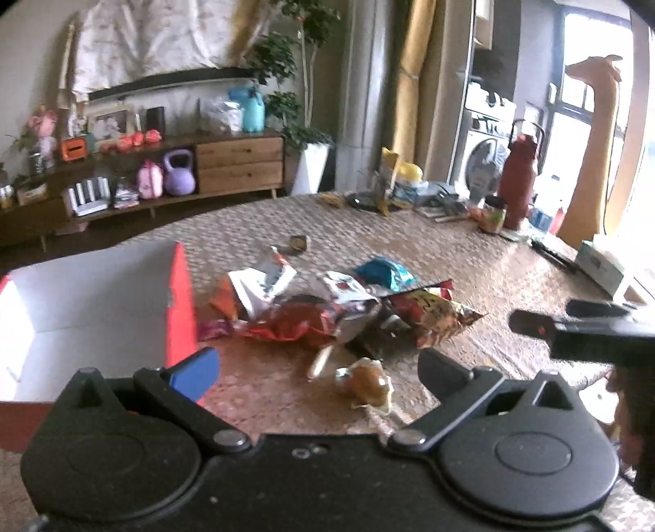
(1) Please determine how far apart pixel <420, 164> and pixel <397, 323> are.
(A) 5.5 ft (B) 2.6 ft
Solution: A
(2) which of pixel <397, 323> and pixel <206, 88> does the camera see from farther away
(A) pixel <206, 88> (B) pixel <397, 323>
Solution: A
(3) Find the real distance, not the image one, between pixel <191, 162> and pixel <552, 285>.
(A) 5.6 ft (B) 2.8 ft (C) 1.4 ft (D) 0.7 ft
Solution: A
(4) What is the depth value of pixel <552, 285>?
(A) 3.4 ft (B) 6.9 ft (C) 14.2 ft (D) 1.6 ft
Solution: D
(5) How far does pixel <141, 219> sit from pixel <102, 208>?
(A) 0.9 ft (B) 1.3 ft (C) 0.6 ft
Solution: A
